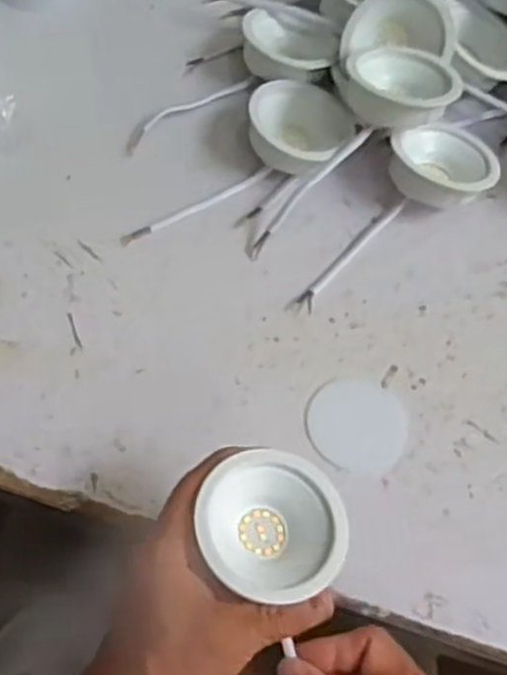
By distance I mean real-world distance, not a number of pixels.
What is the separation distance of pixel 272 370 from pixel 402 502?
0.110 m

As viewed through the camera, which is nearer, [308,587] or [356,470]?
[308,587]

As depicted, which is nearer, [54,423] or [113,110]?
[54,423]

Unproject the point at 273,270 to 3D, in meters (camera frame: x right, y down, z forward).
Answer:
(0.011, -0.042, 0.522)

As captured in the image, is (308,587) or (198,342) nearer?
(308,587)

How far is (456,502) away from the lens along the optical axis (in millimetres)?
478

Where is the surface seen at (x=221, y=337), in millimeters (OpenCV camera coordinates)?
(-22, 1, 498)

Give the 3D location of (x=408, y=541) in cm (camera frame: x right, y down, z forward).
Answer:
(8.8, 11.9, 46.6)

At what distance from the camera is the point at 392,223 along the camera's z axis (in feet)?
1.814

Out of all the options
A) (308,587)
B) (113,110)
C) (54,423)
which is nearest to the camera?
(308,587)

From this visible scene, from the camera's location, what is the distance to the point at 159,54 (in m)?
0.585

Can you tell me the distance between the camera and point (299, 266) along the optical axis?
52.7 cm

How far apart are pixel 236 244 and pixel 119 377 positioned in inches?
4.71

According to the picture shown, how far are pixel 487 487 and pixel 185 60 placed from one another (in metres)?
0.359

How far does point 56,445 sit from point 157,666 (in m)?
0.162

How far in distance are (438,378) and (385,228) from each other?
109 mm

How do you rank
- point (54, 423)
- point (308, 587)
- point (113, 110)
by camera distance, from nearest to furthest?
point (308, 587) < point (54, 423) < point (113, 110)

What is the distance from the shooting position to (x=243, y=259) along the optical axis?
523mm

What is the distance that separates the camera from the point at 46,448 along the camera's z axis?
452 millimetres

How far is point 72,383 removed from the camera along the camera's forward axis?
0.471 meters

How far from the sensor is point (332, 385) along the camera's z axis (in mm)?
497

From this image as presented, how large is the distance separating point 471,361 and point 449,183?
11.5 centimetres

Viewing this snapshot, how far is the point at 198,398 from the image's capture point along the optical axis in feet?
1.576
